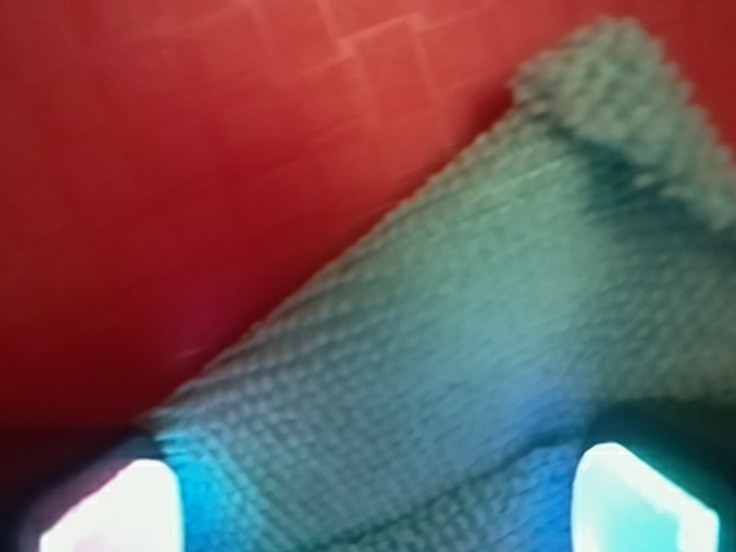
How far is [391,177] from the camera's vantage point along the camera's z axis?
0.071 meters

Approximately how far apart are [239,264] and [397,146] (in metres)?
0.027

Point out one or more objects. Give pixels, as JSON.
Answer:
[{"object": "cloth", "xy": [538, 300]}]

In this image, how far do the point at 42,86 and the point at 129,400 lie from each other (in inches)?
1.72

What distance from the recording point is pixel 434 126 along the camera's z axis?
70 millimetres

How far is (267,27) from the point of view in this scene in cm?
6.4

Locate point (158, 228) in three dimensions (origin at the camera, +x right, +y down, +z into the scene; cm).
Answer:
(-2.8, -0.6, 6.8)

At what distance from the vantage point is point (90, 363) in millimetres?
70

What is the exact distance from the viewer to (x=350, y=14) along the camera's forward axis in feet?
0.213

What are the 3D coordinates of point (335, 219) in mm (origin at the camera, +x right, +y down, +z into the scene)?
(-5, -8, 71)

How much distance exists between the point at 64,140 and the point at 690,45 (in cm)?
8.8

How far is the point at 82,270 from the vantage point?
67 millimetres

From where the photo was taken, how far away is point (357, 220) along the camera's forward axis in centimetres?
7.1

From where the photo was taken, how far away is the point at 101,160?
0.064 m
